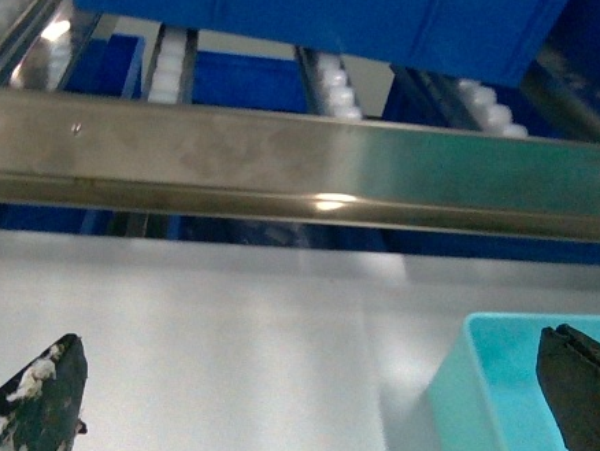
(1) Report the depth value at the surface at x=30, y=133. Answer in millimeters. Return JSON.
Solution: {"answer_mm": 371}
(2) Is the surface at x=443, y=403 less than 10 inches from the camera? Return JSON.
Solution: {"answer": false}
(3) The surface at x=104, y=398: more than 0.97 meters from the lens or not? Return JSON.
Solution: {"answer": false}
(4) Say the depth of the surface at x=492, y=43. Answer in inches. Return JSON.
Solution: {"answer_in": 21.1}
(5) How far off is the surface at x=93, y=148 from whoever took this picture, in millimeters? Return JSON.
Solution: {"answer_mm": 384}
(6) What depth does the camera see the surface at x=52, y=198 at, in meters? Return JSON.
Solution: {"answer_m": 0.410}
